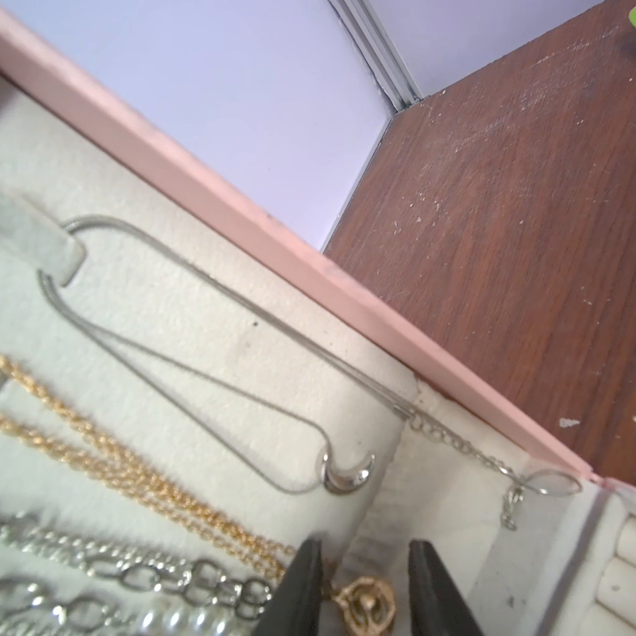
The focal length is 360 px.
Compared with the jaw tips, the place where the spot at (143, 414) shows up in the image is higher.
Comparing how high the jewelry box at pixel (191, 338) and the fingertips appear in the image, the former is higher.
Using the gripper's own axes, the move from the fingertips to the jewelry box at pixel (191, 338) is 39 mm to the left, 51 mm up and 12 mm forward.
